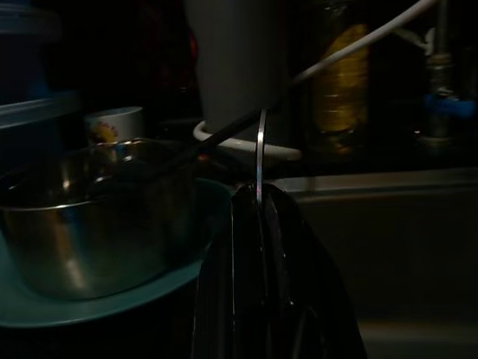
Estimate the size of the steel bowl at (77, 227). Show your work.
Physical span ≈ 12.5 cm
Endpoints: (9, 249), (192, 191)
Apparent span = √((192 − 9)² + (249 − 191)²) = 192 px
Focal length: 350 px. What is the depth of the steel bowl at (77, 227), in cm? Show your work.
Depth = focal length × physical span / apparent span = 350 × 12.5 / 192 = 22.8 cm
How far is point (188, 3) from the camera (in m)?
0.416
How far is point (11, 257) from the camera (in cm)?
23.5
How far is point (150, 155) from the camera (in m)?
0.315
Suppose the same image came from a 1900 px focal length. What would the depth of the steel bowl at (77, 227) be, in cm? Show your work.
Depth = focal length × physical span / apparent span = 1900 × 12.5 / 192 = 123.7 cm
